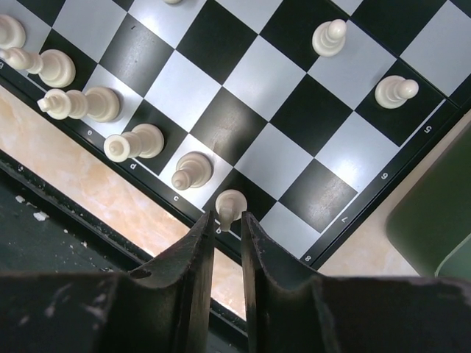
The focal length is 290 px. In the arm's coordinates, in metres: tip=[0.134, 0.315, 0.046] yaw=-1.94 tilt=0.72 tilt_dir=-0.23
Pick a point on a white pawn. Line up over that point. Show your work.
White pawn: pixel (394, 90)
Spot straight below the gripper: (228, 217)
Error right in the picture ≈ 0.076 m
Error up in the picture ≈ 0.064 m
Picture right, in the arm's axes = (cos(yaw), sin(yaw)) = (cos(-1.94), sin(-1.94)) = (-0.361, -0.933)
Picture up, in the arm's axes = (-sin(yaw), cos(yaw)) = (0.933, -0.361)
Move = error right × picture right + error up × picture up = 0.076 × (-0.361, -0.933) + 0.064 × (0.933, -0.361) = (0.032, -0.094) m
Goal = tip + move = (0.134, 0.315) + (0.032, -0.094) = (0.166, 0.221) m
Distance to move = √(0.032² + (-0.094)²) = 0.099 m
Lined up to begin with (within 0.02 m)? 0.099 ≥ 0.02, so no
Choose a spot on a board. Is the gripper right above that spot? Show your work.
Board: pixel (228, 75)
Spot straight below the gripper: (228, 217)
Error right in the picture ≈ -0.003 m
Error up in the picture ≈ 0.073 m
Picture right, in the arm's axes = (cos(yaw), sin(yaw)) = (cos(-1.94), sin(-1.94)) = (-0.361, -0.933)
Picture up, in the arm's axes = (-sin(yaw), cos(yaw)) = (0.933, -0.361)
Move = error right × picture right + error up × picture up = -0.003 × (-0.361, -0.933) + 0.073 × (0.933, -0.361) = (0.069, -0.024) m
Goal = tip + move = (0.134, 0.315) + (0.069, -0.024) = (0.203, 0.291) m
Distance to move = √(0.069² + (-0.024)²) = 0.073 m
Lined up (within 0.02 m)? 0.073 ≥ 0.02, so no
